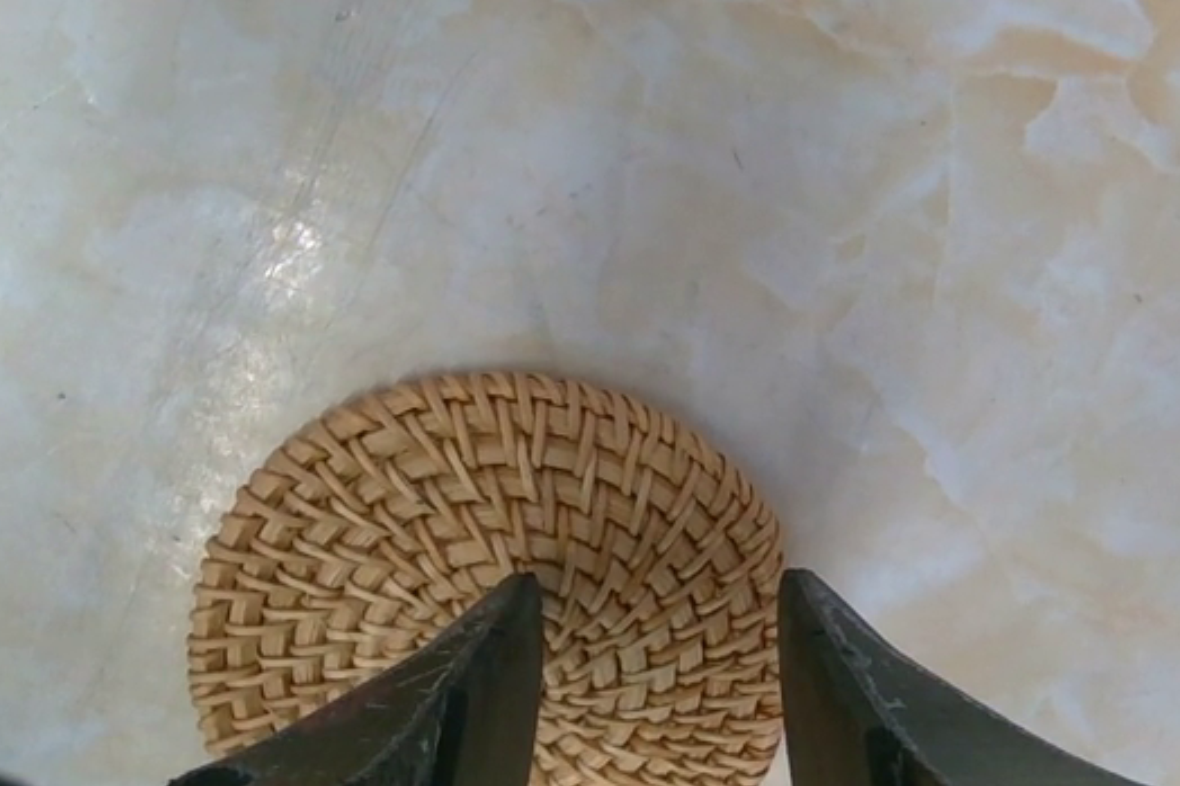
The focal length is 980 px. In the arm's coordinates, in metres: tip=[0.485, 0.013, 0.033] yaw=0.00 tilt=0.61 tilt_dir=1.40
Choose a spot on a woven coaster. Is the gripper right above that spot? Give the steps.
Woven coaster: at (408, 561)
Going straight down, the gripper lands at: (656, 577)
Error right in the image ≈ -0.038 m
Error up in the image ≈ 0.003 m
Image right, in the arm's axes = (cos(yaw), sin(yaw)) = (cos(0.00), sin(0.00)) = (1.000, 0.000)
Image up, in the arm's axes = (-sin(yaw), cos(yaw)) = (0.000, 1.000)
Move = error right × image right + error up × image up = -0.038 × (1.000, 0.000) + 0.003 × (0.000, 1.000) = (-0.038, 0.003) m
Target = tip + move = (0.485, 0.013) + (-0.038, 0.003) = (0.447, 0.016) m
Length of the move = √((-0.038)² + 0.003²) = 0.038 m
Lined up (within 0.02 m)? 0.038 ≥ 0.02, so no
